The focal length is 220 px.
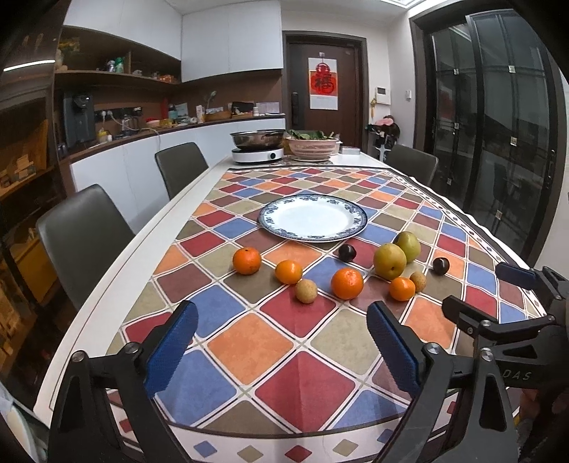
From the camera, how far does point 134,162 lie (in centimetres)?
96.8

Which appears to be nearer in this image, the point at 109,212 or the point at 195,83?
the point at 109,212

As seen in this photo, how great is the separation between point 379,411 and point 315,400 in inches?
2.35

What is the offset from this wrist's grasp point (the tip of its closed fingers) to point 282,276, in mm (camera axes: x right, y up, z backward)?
(1, -8, -143)

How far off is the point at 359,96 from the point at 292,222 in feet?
8.201

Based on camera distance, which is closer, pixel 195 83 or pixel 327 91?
pixel 195 83

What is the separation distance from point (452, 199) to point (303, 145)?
145.0 centimetres

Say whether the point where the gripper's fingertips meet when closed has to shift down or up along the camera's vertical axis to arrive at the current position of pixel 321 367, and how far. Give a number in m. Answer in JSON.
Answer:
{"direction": "down", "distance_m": 0.084}

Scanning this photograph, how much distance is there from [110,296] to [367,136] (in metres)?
2.644

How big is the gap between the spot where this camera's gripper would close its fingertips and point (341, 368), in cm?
11.3

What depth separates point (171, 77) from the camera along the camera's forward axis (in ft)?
4.994

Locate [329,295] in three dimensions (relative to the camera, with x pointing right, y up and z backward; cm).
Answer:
(5.9, -6.6, -26.4)

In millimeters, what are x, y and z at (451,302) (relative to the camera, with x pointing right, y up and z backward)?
(124, -44, -120)

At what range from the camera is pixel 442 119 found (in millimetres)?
1311

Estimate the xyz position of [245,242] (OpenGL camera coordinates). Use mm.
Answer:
(-62, 0, -376)

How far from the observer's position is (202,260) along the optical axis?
13.31 inches

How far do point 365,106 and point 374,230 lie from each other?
7.673ft

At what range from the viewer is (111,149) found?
76.8cm

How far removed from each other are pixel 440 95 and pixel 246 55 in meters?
1.821

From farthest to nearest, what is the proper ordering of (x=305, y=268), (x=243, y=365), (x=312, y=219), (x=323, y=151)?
(x=323, y=151) → (x=312, y=219) → (x=305, y=268) → (x=243, y=365)

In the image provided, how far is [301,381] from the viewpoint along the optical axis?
171 mm

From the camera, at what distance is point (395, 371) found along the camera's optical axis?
2.80 inches

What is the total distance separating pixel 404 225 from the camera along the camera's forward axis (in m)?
0.414

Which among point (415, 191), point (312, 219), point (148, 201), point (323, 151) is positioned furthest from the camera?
point (148, 201)

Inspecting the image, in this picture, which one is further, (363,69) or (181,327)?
(363,69)

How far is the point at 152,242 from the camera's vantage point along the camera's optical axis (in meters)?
0.392

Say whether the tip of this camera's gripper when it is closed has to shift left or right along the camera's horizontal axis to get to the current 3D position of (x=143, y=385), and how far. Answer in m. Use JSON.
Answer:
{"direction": "left", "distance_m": 0.043}
